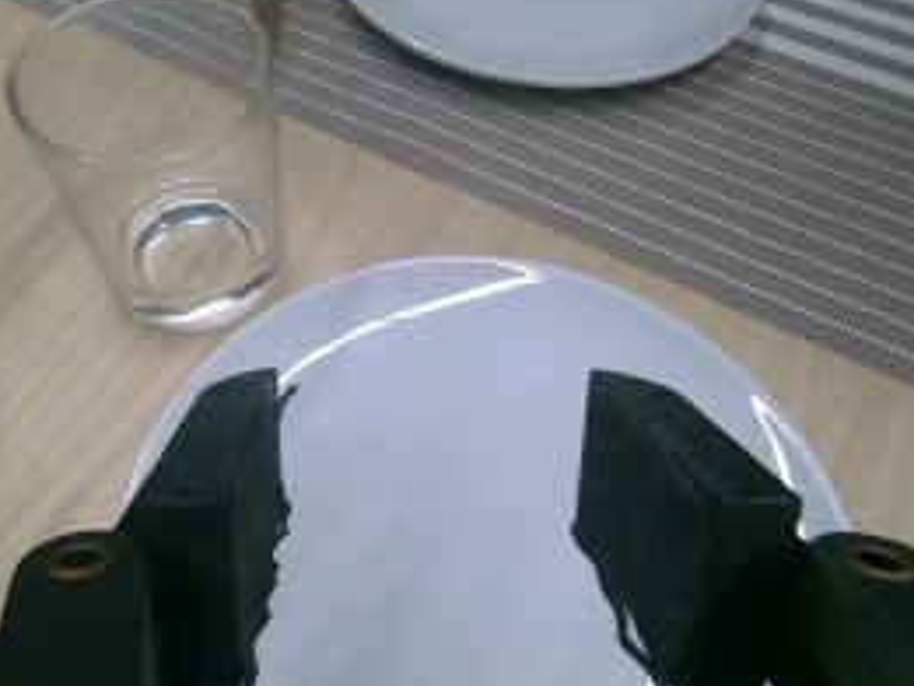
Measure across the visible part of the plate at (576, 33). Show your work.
Real size ~ 15.1 cm
Edges: (386, 31), (737, 31)
Size in the image = 737 - 386 = 351 px
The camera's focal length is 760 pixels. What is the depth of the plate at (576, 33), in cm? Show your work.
Depth = focal length * real size / size in the image = 760 * 15.1 / 351 = 32.7 cm
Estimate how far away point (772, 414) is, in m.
0.23
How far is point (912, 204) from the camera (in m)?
0.30
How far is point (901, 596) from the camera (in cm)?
6.5
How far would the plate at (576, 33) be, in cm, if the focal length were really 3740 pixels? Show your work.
Depth = focal length * real size / size in the image = 3740 * 15.1 / 351 = 160.9 cm
